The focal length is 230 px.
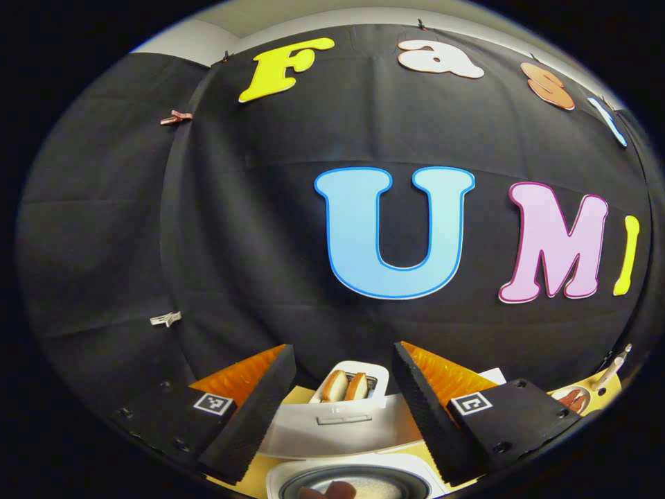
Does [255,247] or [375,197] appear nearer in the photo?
[375,197]

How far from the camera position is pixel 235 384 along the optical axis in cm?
8.7

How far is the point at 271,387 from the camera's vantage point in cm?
9.5

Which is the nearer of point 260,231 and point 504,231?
point 504,231

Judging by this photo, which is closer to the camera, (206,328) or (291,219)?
(291,219)

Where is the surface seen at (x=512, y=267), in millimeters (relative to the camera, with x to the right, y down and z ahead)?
(376, 41, 348)

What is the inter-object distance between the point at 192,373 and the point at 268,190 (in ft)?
2.35

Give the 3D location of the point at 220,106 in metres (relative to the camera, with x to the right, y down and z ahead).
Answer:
(-0.354, -0.508, 0.485)

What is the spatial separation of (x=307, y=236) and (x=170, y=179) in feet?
1.63

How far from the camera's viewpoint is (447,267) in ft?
1.28

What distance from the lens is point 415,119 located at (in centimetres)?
36.6

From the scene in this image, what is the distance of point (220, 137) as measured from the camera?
1.614 feet

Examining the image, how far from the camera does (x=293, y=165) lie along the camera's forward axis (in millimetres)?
452

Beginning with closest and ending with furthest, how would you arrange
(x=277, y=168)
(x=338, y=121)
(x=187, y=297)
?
(x=338, y=121) → (x=277, y=168) → (x=187, y=297)

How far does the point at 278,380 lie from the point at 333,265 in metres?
0.36

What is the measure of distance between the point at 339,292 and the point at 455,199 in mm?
323

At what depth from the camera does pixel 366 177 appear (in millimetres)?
414

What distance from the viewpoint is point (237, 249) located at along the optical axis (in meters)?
0.52

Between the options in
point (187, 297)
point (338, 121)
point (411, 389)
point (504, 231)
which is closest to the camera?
point (411, 389)

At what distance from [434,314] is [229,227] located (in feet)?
1.73

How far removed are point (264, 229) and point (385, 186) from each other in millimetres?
287

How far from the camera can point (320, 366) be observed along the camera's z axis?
506 mm

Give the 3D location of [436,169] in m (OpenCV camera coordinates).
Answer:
(0.202, -0.180, 0.373)
